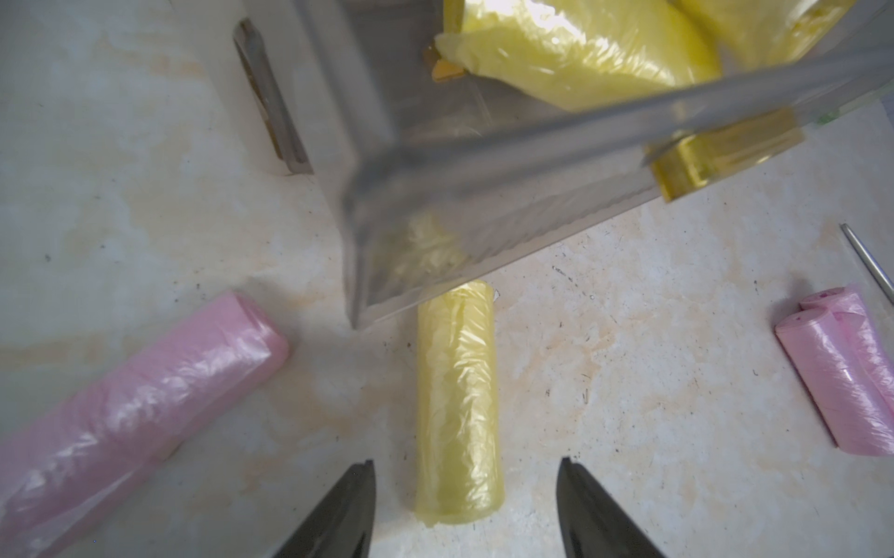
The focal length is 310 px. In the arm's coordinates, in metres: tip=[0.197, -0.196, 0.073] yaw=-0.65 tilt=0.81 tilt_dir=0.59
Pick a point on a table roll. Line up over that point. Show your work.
Table roll: pixel (461, 493)
Where the gripper would land: (425, 449)
Error right in the image ≈ 0.014 m
Error up in the image ≈ -0.016 m
Image right, in the arm's axes = (cos(yaw), sin(yaw)) = (cos(-0.65), sin(-0.65)) = (0.796, -0.605)
Image up, in the arm's axes = (-sin(yaw), cos(yaw)) = (0.605, 0.796)
Move = error right * image right + error up * image up = 0.014 * (0.796, -0.605) + (-0.016) * (0.605, 0.796) = (0.001, -0.021) m
New position = tip + move = (0.197, -0.196) + (0.001, -0.021) = (0.198, -0.217) m
Length of the move = sqrt(0.001^2 + (-0.021)^2) = 0.021 m
Lined up before moving (within 0.02 m)? 0.021 >= 0.02, so no
